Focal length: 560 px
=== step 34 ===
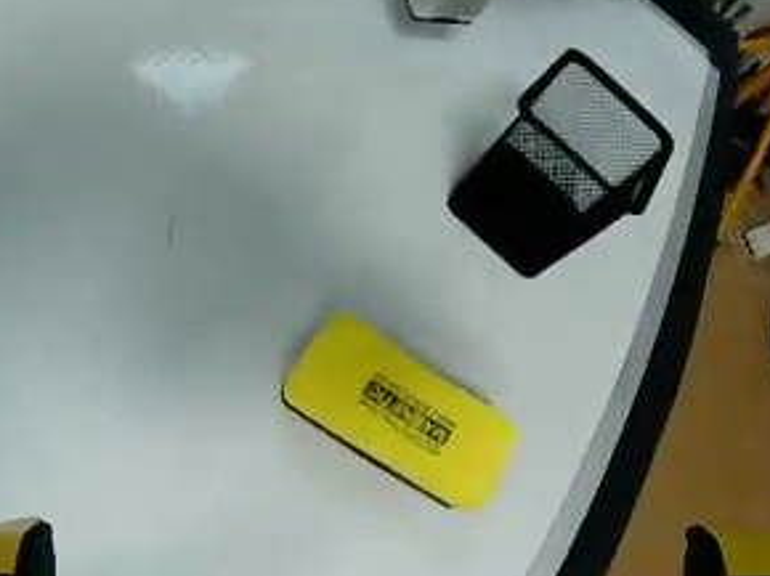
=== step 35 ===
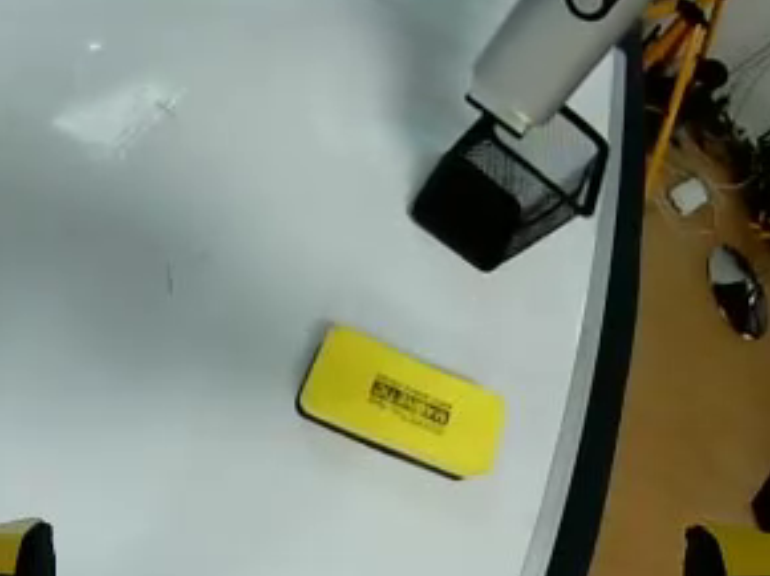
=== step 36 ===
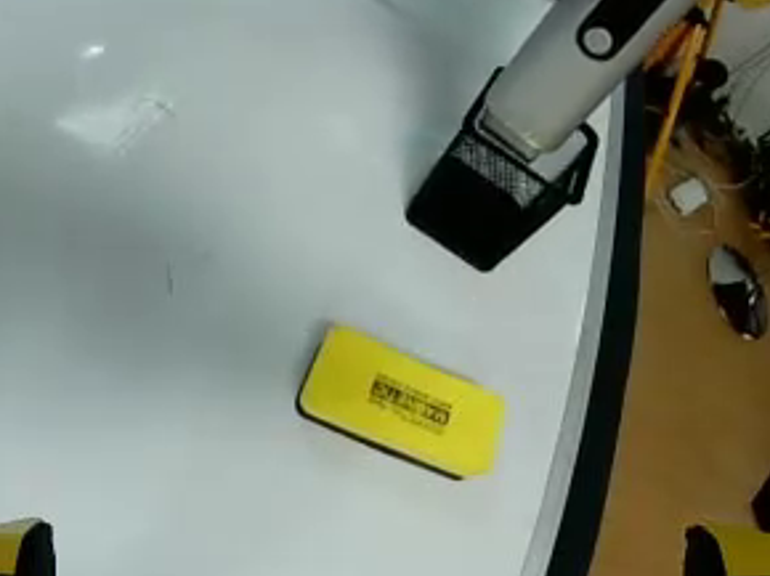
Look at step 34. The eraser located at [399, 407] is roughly 2.0 inches across.
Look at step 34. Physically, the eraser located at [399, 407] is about 4.4 inches in length.
